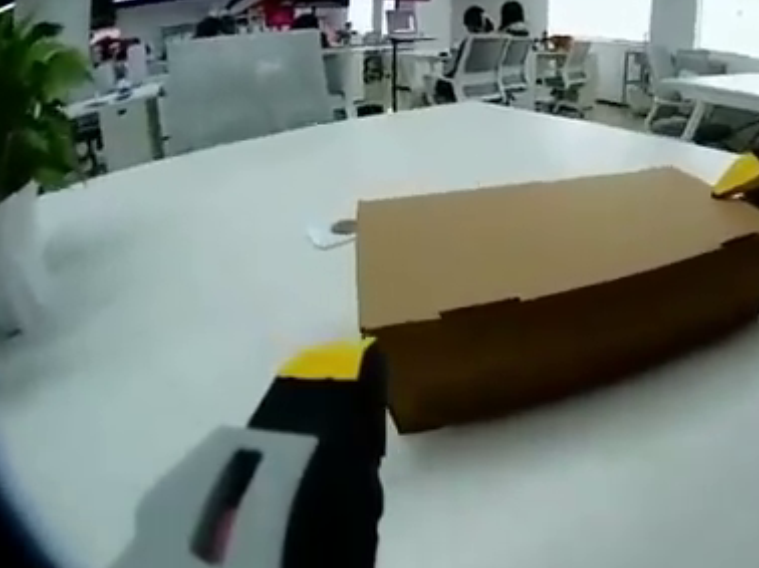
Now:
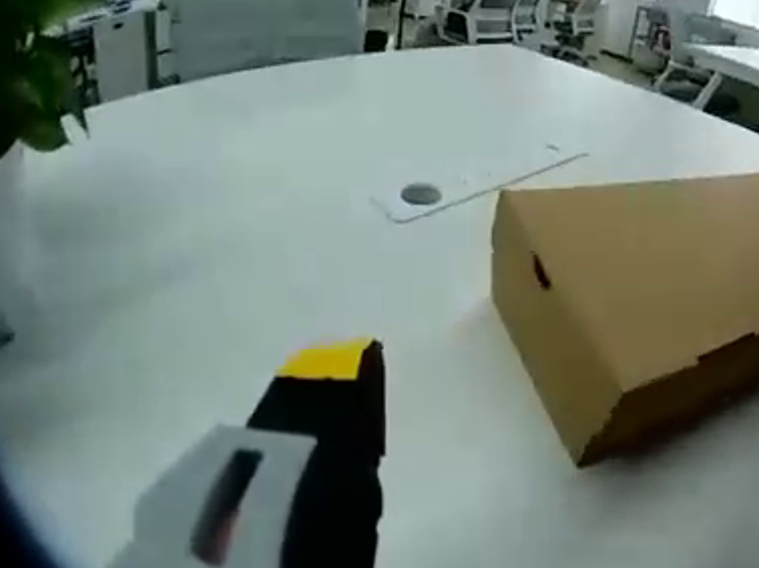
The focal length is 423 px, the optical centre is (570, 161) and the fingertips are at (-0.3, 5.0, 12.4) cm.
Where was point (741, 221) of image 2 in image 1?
[605, 212]
